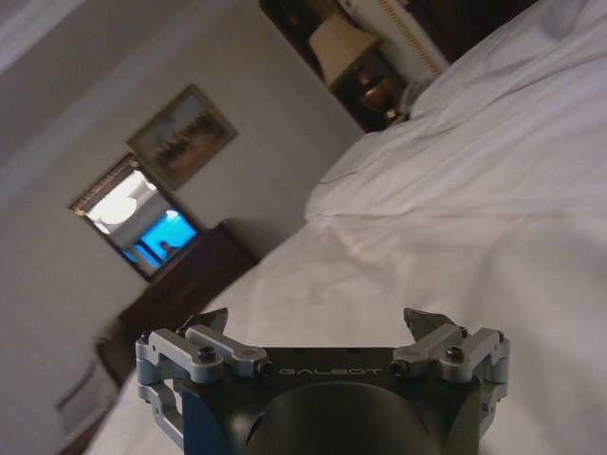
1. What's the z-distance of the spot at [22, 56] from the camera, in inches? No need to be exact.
94 inches.
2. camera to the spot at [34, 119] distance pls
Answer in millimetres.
Around 2967 millimetres.
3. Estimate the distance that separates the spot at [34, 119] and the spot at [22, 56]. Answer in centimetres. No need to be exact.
My estimate is 72 centimetres.
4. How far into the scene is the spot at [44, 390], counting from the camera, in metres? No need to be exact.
Somewhere near 3.45 metres.
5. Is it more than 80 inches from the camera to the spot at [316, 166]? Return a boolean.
true
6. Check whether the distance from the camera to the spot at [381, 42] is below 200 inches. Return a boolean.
true
